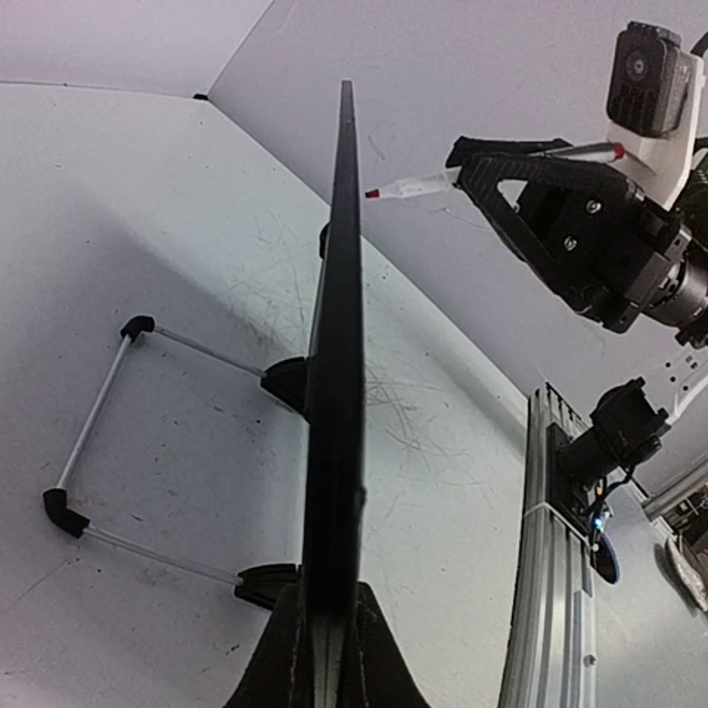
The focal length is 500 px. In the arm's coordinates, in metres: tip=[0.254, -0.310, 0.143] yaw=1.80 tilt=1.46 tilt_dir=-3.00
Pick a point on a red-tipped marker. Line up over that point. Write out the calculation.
Red-tipped marker: pixel (427, 183)
Going straight down, the gripper lands at: (126, 706)
Offset right in the picture ≈ 0.011 m
Offset up in the picture ≈ 0.160 m
Picture right, in the arm's axes = (cos(yaw), sin(yaw)) = (cos(1.80), sin(1.80)) = (-0.227, 0.974)
Picture up, in the arm's axes = (-sin(yaw), cos(yaw)) = (-0.974, -0.227)
Move = offset right × picture right + offset up × picture up = 0.011 × (-0.227, 0.974) + 0.160 × (-0.974, -0.227) = (-0.158, -0.026) m
Target = tip + move = (0.254, -0.310) + (-0.158, -0.026) = (0.096, -0.336) m
Length of the move = √((-0.158)² + (-0.026)²) = 0.160 m
Lined up before the move (within 0.02 m)? 0.160 ≥ 0.02, so no
